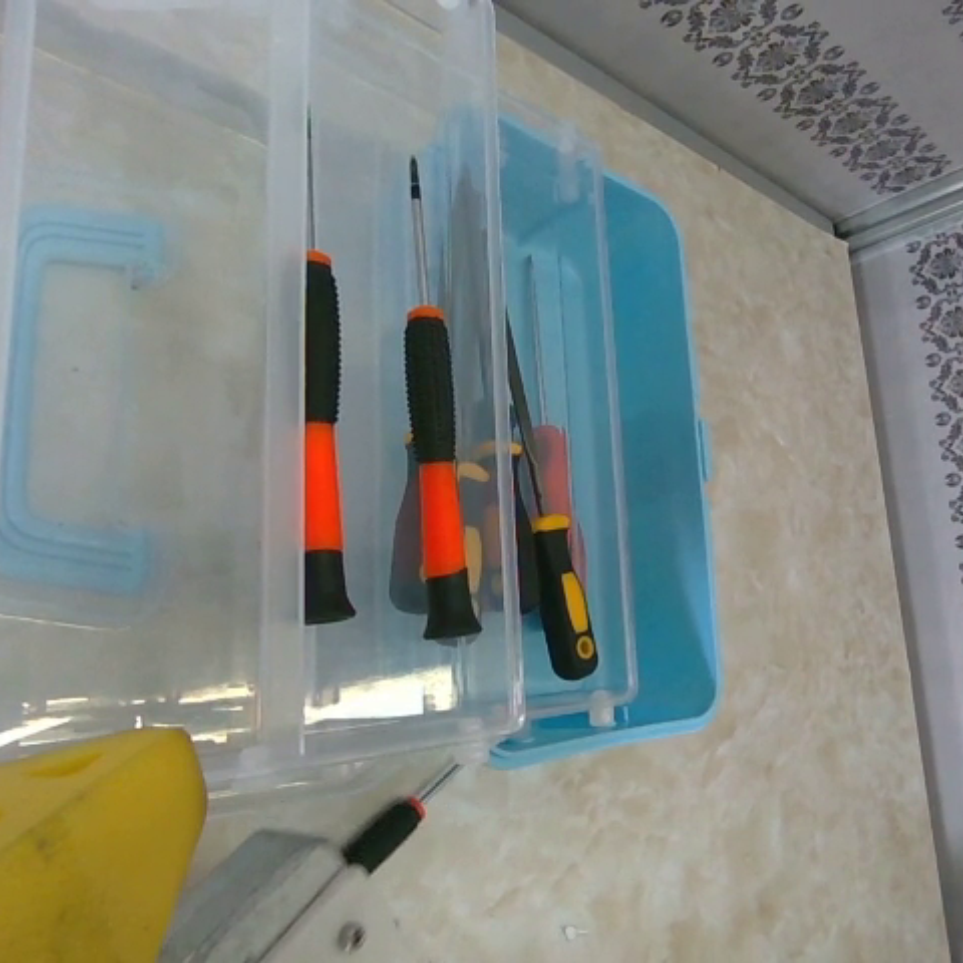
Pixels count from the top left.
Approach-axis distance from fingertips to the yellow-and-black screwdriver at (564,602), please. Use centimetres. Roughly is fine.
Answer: 17 cm forward.
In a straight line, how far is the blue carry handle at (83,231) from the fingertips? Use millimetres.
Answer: The fingertips are 282 mm from the blue carry handle at (83,231).
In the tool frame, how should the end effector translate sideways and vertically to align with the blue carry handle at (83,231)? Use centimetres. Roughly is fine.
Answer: To center the blue carry handle at (83,231) on the tool axis, the gripper moves 18 cm left and 3 cm up.
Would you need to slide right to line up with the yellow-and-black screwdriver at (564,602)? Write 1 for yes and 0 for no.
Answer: 0
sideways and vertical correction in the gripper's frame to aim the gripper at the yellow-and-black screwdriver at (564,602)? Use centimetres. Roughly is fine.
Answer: To center the yellow-and-black screwdriver at (564,602) on the tool axis, the gripper moves 1 cm left and 9 cm down.
